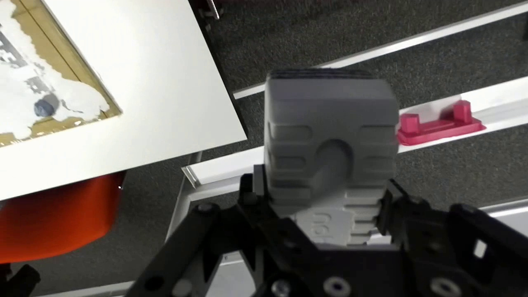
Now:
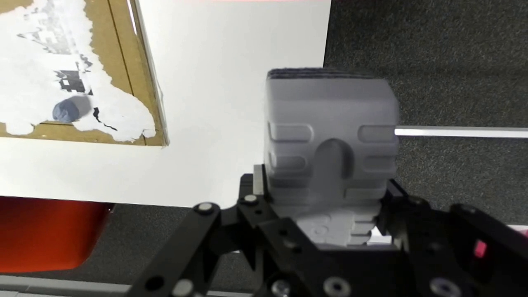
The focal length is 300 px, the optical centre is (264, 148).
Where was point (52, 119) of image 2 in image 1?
[37, 117]
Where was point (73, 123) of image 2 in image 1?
[53, 117]
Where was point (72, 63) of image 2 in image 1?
[32, 71]
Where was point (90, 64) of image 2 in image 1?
[43, 68]
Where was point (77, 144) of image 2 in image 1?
[64, 133]
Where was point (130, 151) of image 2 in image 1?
[100, 126]
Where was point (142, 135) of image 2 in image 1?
[101, 110]
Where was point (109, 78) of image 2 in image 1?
[60, 74]
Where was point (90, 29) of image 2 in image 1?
[31, 42]
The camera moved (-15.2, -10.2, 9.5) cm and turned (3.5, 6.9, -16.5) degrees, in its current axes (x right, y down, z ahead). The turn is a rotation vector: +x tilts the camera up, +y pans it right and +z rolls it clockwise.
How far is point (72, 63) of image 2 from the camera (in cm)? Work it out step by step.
Same point in image 1: (32, 71)
Lens distortion: small
With the camera's turn undone = (32, 71) rotated by (-3.5, -6.9, 16.5) degrees = (8, 10)
Parallax in x = 8 - 72 = -64 px
Pixels from centre = 8 - 264 = -256 px
Depth = (focal length · move right - pixels from centre · move ahead) / parallax = (300 · (-15.2) - (-256) · 9.5) / (-64) = (-4560 - (-2432)) / (-64) = -2128 / (-64) = 33.2 cm
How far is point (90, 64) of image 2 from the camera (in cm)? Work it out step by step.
Same point in image 1: (43, 68)
Lens distortion: small
With the camera's turn undone = (43, 68) rotated by (-3.5, -6.9, 16.5) degrees = (21, 11)
Parallax in x = 21 - 90 = -69 px
Pixels from centre = 21 - 264 = -243 px
Depth = (focal length · move right - pixels from centre · move ahead) / parallax = (300 · (-15.2) - (-243) · 9.5) / (-69) = (-4560 - (-2308.5)) / (-69) = -2251.5 / (-69) = 32.6 cm
